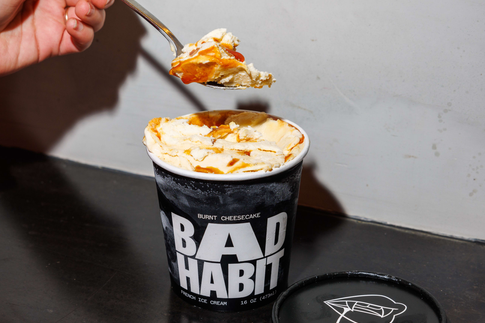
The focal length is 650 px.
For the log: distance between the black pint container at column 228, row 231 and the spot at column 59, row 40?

approx. 25.3 cm

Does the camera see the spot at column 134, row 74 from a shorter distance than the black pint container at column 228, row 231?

no

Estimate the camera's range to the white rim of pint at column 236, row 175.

approx. 37.0 cm

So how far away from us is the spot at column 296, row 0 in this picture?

approx. 47.0 cm

